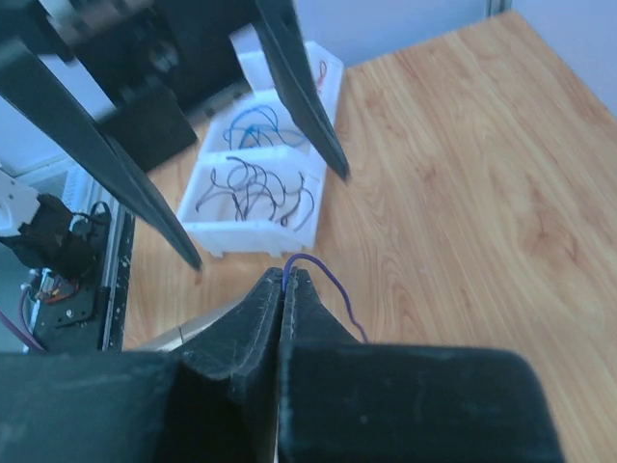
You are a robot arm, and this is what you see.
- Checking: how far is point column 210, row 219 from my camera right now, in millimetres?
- Maybe 581 mm.
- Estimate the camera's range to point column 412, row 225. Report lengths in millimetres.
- 533 mm.
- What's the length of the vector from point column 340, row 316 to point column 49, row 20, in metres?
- About 0.401 m, straight-line.
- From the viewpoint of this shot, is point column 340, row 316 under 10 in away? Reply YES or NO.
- NO
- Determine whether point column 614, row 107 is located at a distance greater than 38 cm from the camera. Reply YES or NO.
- YES
